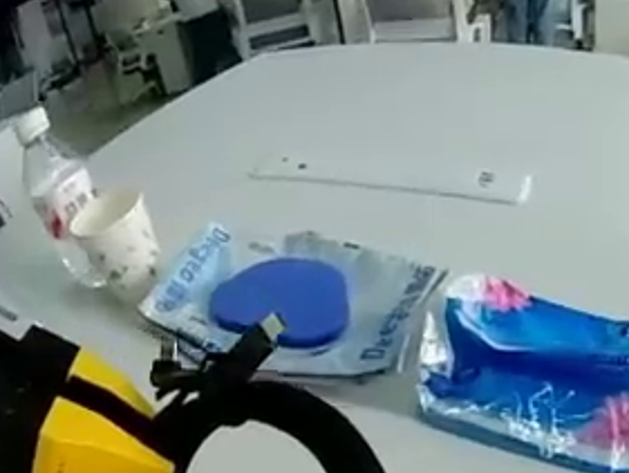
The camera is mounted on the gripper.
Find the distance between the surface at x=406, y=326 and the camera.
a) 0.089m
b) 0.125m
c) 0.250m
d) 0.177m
c
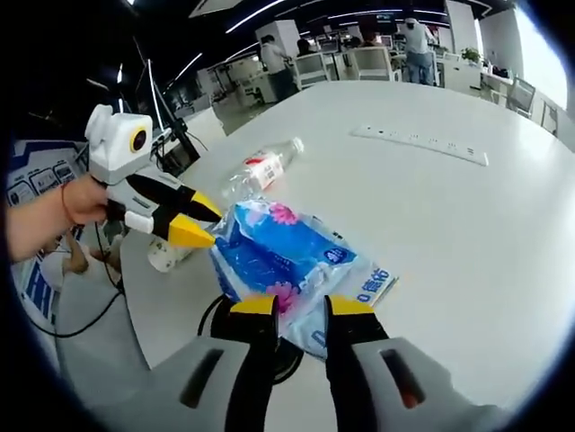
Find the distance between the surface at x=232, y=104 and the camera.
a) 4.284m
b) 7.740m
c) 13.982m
a
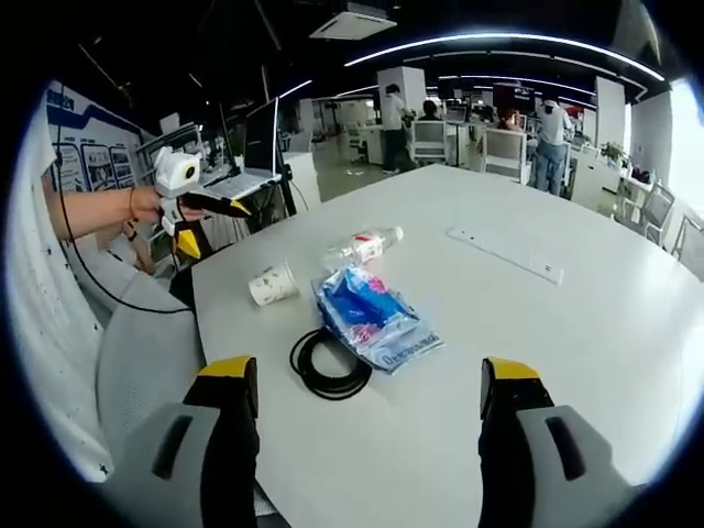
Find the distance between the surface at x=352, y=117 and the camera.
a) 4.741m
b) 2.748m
a
